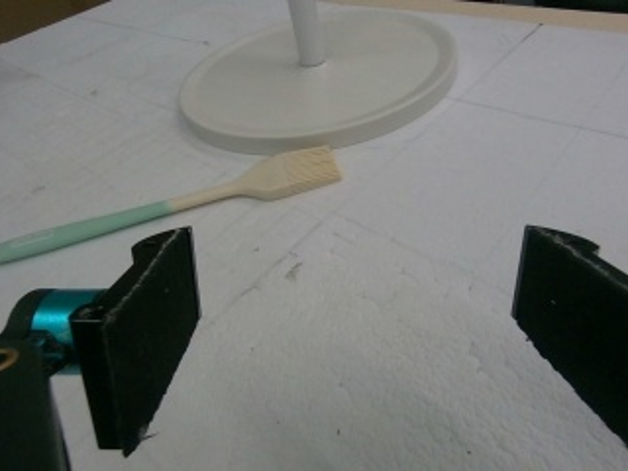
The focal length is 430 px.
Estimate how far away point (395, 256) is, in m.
0.187
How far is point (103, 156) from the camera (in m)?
0.297
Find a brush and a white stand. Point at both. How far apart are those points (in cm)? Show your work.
Brush: pixel (293, 171), depth ≈ 23.7 cm
White stand: pixel (267, 103), depth ≈ 28.5 cm
Offset in the image plane ≈ 5.7 cm
Depth offset = 28.5 − 23.7 = 4.8 cm
Total distance = √(offset in the image plane² + depth offset²) = √(5.7² + 4.8²) = 7.5 cm
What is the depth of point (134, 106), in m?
0.347
